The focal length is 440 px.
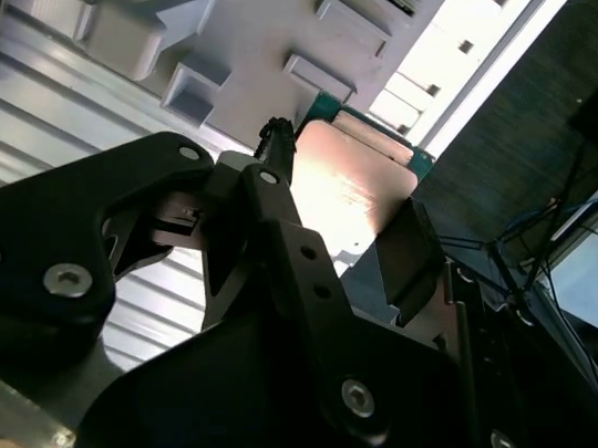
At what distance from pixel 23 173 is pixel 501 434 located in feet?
1.470

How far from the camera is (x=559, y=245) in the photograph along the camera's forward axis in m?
1.241

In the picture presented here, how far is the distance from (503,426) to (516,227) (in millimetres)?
1359

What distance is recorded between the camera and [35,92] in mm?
365

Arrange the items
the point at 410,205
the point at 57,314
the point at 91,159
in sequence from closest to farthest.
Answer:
the point at 57,314
the point at 91,159
the point at 410,205

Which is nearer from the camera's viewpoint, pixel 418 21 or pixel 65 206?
pixel 65 206

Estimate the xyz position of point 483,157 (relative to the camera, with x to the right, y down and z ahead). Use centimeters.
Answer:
(53.6, -19.3, 124.8)

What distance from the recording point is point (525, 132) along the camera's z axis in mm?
1196

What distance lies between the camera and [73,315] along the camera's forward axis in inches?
2.47

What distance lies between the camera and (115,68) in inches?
8.14

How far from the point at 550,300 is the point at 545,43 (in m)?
0.669

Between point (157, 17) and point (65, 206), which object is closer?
point (65, 206)

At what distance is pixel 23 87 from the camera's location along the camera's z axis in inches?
14.30

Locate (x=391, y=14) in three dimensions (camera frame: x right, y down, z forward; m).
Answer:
(0.067, -0.151, 0.308)

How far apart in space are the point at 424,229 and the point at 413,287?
1.9 cm

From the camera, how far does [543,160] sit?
1.242 m

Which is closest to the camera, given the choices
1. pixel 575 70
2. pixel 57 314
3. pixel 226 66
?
pixel 57 314

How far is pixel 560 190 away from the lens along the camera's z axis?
4.235ft

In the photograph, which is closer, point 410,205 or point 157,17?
point 410,205

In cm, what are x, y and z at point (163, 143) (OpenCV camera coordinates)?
(-3.2, -1.9, 10.6)

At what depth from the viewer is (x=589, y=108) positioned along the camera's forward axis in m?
1.126

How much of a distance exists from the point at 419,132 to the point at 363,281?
119.8cm

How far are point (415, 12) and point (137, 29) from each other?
7.30 inches
